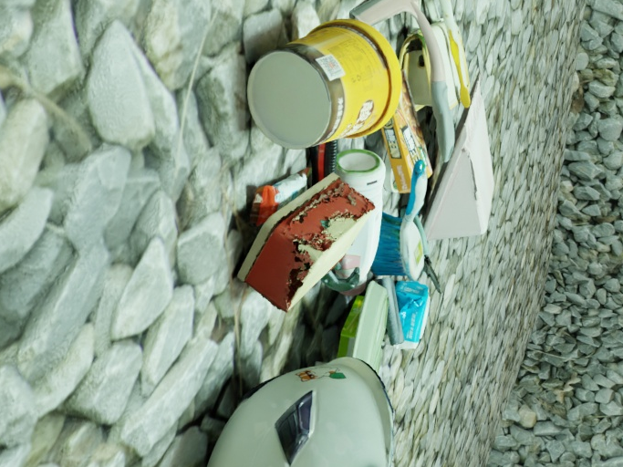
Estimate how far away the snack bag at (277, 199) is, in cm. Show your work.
Edges: (250, 216), (308, 170)
Actual size ≈ 7.7 cm
Size in the image = √((308 − 250)² + (216 − 170)²) = 74 px
Focal length ≈ 840 px
Distance from the camera = focal length × actual size / size in the image = 840 × 7.7 / 74 = 87.4 cm
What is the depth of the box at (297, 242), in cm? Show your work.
Edges: (348, 184), (260, 295)
Actual size ≈ 14.8 cm
Size in the image = √((348 − 260)² + (295 − 184)²) = 142 px
Distance from the camera = focal length × actual size / size in the image = 840 × 14.8 / 142 = 87.5 cm
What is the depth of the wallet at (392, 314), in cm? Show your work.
Edges: (386, 276), (398, 345)
Actual size ≈ 10.2 cm
Size in the image = √((398 − 386)² + (345 − 276)²) = 70 px
Distance from the camera = focal length × actual size / size in the image = 840 × 10.2 / 70 = 122.4 cm
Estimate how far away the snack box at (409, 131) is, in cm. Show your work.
Edges: (406, 81), (399, 193)
Actual size ≈ 15.0 cm
Size in the image = √((406 − 399)² + (193 − 81)²) = 112 px
Distance from the camera = focal length × actual size / size in the image = 840 × 15.0 / 112 = 112.5 cm
